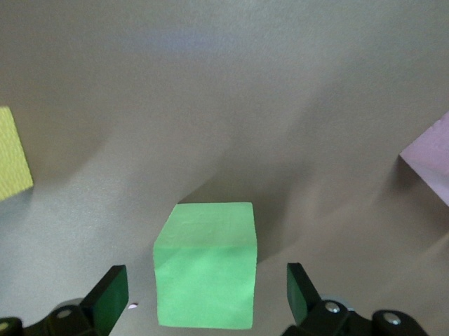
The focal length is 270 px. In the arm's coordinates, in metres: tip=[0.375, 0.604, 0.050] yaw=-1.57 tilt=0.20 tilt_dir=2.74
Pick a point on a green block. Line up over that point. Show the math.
Green block: pixel (205, 262)
Going straight down, the gripper lands at: (208, 267)
Gap right in the picture ≈ 0.000 m
Gap up in the picture ≈ 0.014 m
Picture right, in the arm's axes = (cos(yaw), sin(yaw)) = (cos(-1.57), sin(-1.57)) = (0.001, -1.000)
Picture up, in the arm's axes = (-sin(yaw), cos(yaw)) = (1.000, 0.001)
Move = gap right * picture right + gap up * picture up = 0.000 * (0.001, -1.000) + 0.014 * (1.000, 0.001) = (0.014, 0.000) m
Goal = tip + move = (0.375, 0.604) + (0.014, 0.000) = (0.389, 0.604) m
Length of the move = sqrt(0.014^2 + 0.000^2) = 0.014 m
Lined up before moving (within 0.02 m)? 0.014 < 0.02, so yes
